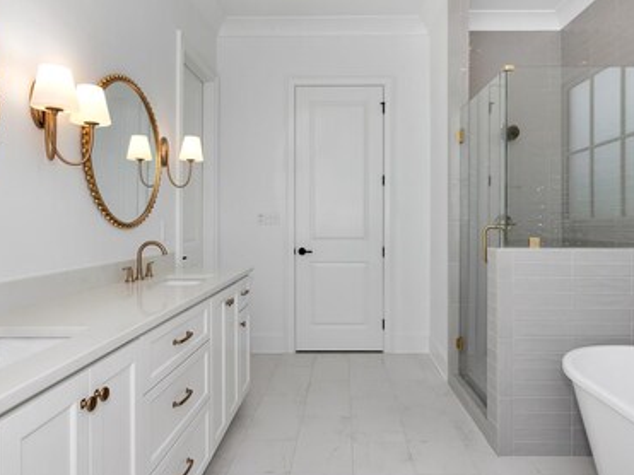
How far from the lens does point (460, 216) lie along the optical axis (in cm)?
296

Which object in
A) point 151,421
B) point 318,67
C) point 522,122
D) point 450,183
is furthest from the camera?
point 318,67

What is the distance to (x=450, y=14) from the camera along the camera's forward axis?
2900mm

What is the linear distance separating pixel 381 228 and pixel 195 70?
192cm

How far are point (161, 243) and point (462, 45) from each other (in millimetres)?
2356

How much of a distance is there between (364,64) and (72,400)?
3340 mm

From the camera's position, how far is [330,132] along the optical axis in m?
3.69

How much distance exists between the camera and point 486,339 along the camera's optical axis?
8.08ft

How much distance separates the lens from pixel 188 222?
3.40 metres

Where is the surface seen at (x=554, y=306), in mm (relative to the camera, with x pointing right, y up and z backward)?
(1164, -333, -2096)

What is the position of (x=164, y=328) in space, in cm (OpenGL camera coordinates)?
(-49, -29, -146)

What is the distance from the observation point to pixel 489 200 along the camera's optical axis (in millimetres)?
2410

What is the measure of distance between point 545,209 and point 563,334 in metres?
0.63

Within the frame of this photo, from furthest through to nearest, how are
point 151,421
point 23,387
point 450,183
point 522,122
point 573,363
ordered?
point 450,183, point 522,122, point 573,363, point 151,421, point 23,387

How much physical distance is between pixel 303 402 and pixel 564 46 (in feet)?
10.9

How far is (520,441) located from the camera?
6.96 ft

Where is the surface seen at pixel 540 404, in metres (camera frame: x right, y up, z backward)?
(1.10, -0.81, -2.11)

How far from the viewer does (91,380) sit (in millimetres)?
1065

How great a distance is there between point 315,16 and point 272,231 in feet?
5.96

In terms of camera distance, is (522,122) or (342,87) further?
(342,87)

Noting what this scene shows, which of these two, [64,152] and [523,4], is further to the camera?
[523,4]

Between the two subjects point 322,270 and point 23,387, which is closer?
point 23,387

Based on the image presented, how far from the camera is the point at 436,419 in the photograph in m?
2.53
